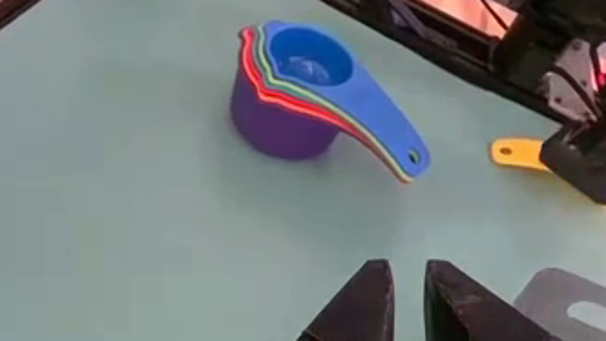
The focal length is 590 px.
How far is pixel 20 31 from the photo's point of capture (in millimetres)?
431

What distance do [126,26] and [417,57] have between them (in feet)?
0.835

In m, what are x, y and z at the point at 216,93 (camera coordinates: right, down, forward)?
(-0.062, -0.056, 0.448)

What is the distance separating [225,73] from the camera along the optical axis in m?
0.464

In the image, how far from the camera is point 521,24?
20.44 inches

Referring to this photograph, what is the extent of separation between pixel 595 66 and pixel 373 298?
0.539 meters

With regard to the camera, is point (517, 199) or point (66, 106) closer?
point (66, 106)

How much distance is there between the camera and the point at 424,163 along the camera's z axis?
1.240 ft

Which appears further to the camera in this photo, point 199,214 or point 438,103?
point 438,103

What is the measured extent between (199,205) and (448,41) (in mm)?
307

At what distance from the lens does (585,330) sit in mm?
331

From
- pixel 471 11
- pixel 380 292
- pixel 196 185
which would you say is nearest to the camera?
pixel 380 292

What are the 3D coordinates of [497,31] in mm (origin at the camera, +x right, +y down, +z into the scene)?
(209, -148, 621)

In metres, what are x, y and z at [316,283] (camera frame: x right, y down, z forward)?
(0.009, 0.070, 0.367)

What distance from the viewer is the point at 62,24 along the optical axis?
447 millimetres

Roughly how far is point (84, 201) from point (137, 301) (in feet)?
0.236

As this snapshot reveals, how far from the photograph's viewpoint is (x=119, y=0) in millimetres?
482

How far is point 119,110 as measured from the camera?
16.16 inches

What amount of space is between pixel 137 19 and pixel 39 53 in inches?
3.26

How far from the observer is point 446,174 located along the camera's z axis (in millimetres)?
465

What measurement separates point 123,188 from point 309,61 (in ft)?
0.483

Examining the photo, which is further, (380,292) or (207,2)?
(207,2)

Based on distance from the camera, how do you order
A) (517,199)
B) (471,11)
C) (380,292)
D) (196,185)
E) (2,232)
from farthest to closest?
(471,11)
(517,199)
(196,185)
(2,232)
(380,292)
